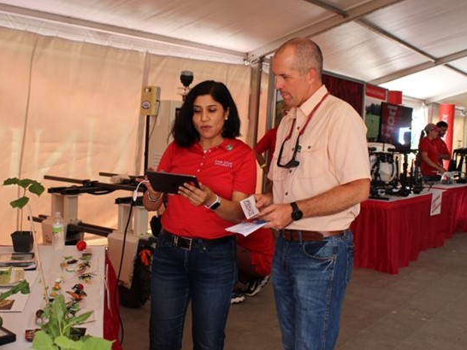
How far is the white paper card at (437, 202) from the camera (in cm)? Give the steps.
Edges: (437, 189), (435, 215)
Actual span ≈ 31.2 cm
Apparent span = √((437 - 435)² + (215 - 189)²) = 26 px
Focal length ≈ 460 px
Distance = focal length · actual span / apparent span = 460 · 31.2 / 26 = 552.0 cm
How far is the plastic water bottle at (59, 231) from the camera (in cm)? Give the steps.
Edges: (58, 212), (58, 250)
Actual span ≈ 19.1 cm
Apparent span = 250 - 212 = 38 px
Distance = focal length · actual span / apparent span = 460 · 19.1 / 38 = 231.2 cm
